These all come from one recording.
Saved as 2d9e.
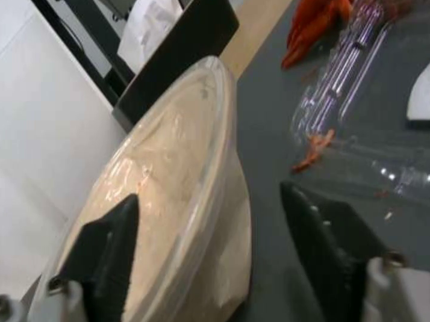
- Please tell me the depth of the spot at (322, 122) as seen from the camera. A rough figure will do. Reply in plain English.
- Seen from the camera, the spot at (322, 122) lies at a depth of 19 centimeters.
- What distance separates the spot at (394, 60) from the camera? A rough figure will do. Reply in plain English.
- From the lens, the spot at (394, 60) is about 17 centimeters away.
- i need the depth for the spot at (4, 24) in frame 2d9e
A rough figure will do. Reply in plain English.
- The spot at (4, 24) in frame 2d9e lies at roughly 43 centimeters from the camera.
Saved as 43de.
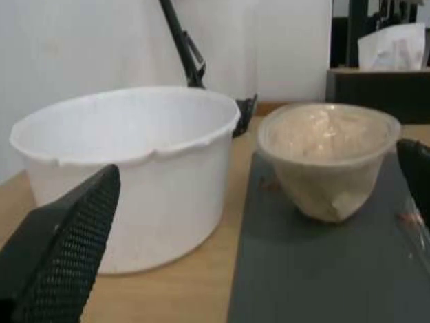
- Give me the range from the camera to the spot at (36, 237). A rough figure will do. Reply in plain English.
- Relative to the camera, the spot at (36, 237) sits at a depth of 8 centimeters.
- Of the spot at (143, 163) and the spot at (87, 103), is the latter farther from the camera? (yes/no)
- Yes.
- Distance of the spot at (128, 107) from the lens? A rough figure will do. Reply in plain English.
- The camera's distance to the spot at (128, 107) comes out to 45 centimeters.
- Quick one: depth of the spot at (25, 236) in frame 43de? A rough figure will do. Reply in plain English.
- The distance from the camera to the spot at (25, 236) in frame 43de is 9 centimeters.
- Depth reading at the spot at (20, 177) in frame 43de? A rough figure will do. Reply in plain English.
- Along the camera's viewing axis, the spot at (20, 177) in frame 43de is 50 centimeters out.
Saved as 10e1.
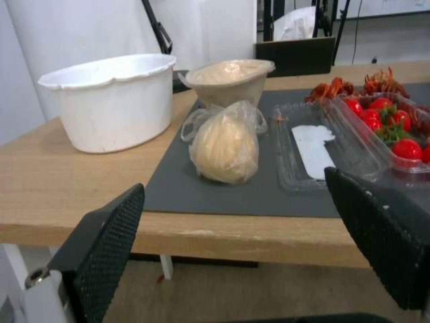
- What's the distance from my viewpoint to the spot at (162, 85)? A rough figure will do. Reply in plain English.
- Looking through the camera, the spot at (162, 85) is about 37 centimeters away.
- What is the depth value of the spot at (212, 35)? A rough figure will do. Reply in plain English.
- The distance from the camera to the spot at (212, 35) is 72 centimeters.
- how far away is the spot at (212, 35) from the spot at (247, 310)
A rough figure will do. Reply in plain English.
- The distance separating the spot at (247, 310) and the spot at (212, 35) is roughly 84 centimeters.
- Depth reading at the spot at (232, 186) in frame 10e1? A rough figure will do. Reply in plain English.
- The camera is separated from the spot at (232, 186) in frame 10e1 by 26 centimeters.
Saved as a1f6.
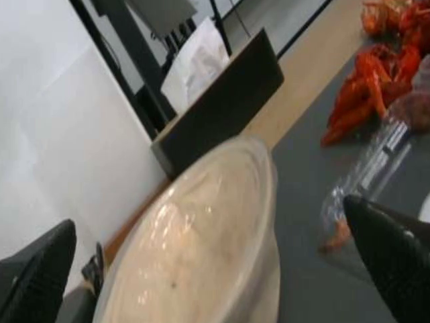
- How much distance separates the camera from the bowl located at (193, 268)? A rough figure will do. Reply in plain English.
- The bowl located at (193, 268) sits 27 centimeters from the camera.
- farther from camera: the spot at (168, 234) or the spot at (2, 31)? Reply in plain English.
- Of the spot at (168, 234) and the spot at (2, 31), the more distant from the viewpoint is the spot at (2, 31).
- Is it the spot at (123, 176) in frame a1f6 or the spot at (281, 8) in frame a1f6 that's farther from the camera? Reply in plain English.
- Comparing the spot at (281, 8) in frame a1f6 and the spot at (123, 176) in frame a1f6, the more distant object is the spot at (281, 8) in frame a1f6.
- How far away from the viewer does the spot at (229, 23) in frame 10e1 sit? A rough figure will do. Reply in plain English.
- The distance between the lens and the spot at (229, 23) in frame 10e1 is 70 centimeters.
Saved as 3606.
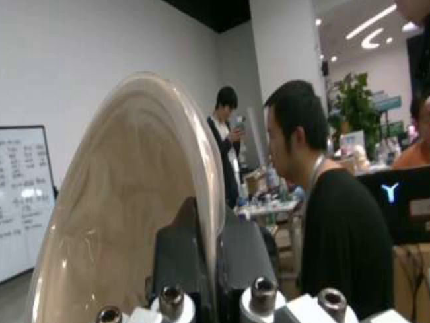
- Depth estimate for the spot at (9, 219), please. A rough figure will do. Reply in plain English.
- The spot at (9, 219) lies at roughly 225 centimeters from the camera.
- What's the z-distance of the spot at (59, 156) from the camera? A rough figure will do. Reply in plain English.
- The depth of the spot at (59, 156) is 288 centimeters.
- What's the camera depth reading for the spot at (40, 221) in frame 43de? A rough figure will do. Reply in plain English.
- From the lens, the spot at (40, 221) in frame 43de is about 9 centimeters away.
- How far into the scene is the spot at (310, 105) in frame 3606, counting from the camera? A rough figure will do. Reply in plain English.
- The camera's distance to the spot at (310, 105) in frame 3606 comes out to 112 centimeters.
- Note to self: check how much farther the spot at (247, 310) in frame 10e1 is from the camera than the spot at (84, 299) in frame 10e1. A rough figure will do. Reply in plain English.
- The depth gap between the spot at (84, 299) in frame 10e1 and the farther spot at (247, 310) in frame 10e1 is 87 centimeters.
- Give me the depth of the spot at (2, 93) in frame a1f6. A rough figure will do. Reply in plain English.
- The distance from the camera to the spot at (2, 93) in frame a1f6 is 50 centimeters.
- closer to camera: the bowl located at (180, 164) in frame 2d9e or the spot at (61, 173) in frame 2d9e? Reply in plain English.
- Weighing the bowl located at (180, 164) in frame 2d9e against the spot at (61, 173) in frame 2d9e for camera distance, the nearer is the bowl located at (180, 164) in frame 2d9e.
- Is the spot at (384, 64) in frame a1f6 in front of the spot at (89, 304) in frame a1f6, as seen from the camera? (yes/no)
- Yes.
